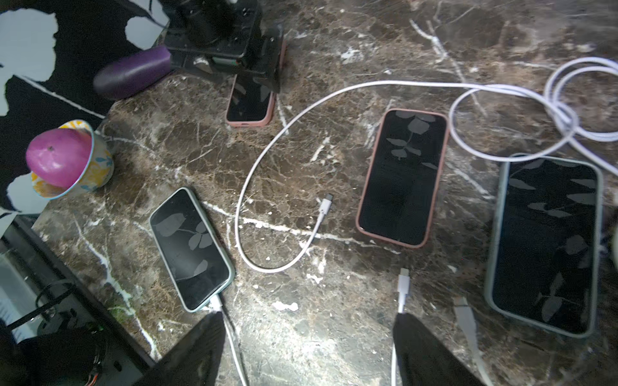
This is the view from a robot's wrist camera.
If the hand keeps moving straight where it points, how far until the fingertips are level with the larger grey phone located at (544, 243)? 10.1 cm.
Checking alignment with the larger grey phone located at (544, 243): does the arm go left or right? Right.
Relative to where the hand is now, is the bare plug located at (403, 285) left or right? Right.
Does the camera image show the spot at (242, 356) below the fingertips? Yes.
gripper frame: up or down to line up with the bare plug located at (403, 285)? Down.
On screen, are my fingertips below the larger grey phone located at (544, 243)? Yes.
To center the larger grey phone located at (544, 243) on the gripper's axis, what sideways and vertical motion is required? Right 22.0 cm, down 3.7 cm.
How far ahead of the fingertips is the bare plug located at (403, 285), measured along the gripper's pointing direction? 9.8 cm.
